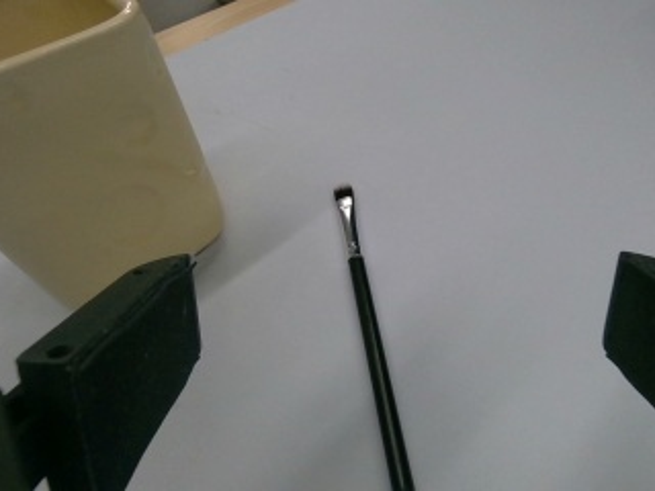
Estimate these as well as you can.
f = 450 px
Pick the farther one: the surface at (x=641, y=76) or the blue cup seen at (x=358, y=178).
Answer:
not in the image
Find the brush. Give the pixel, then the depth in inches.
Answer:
(x=369, y=316), 7.3 in
